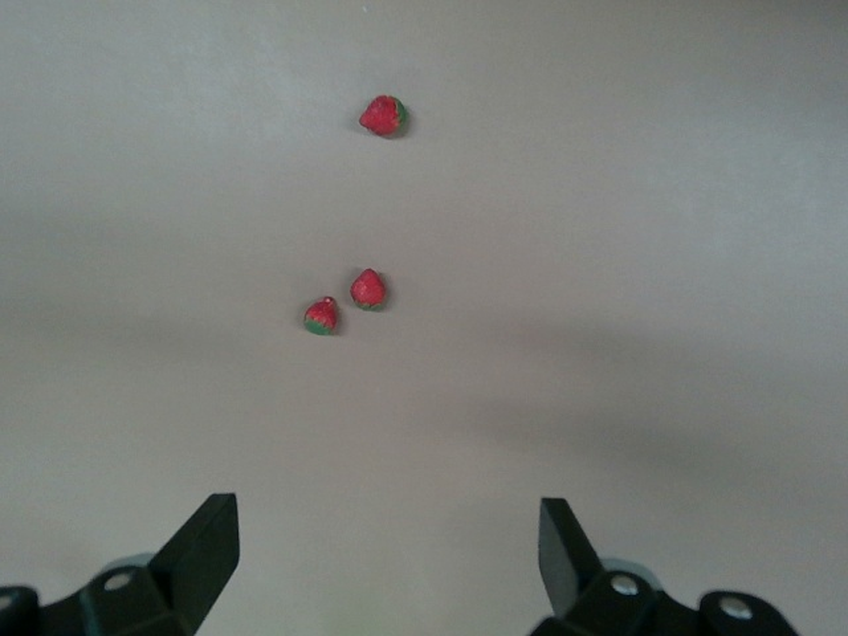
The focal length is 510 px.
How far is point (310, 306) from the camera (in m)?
0.484
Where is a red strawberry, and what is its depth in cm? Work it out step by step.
Location: (384, 115)
Endpoints: (369, 130), (399, 100)
Span in the image = sqrt((399 - 369)^2 + (130 - 100)^2) = 42 px
Actual span: about 3.6 cm
Distance from the camera = focal length * actual span / span in the image = 510 * 3.6 / 42 = 43.7 cm
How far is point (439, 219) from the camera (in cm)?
47.5
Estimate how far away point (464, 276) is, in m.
0.487
